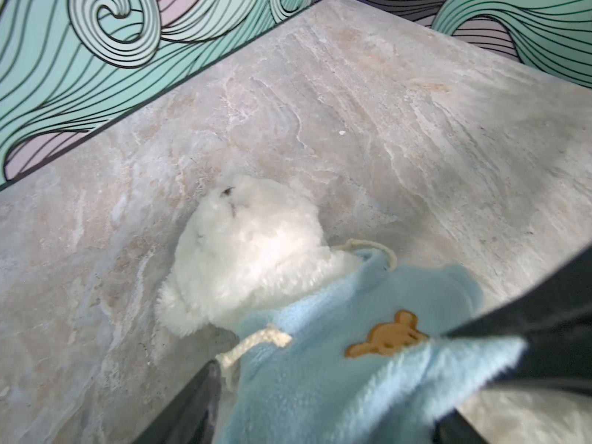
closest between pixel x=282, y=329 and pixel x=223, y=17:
pixel x=282, y=329
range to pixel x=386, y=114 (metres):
0.355
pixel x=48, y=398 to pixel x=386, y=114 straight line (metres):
0.455
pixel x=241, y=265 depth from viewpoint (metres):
0.151
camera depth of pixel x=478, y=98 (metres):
0.366
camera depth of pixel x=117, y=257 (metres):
0.262
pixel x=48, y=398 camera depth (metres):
0.204
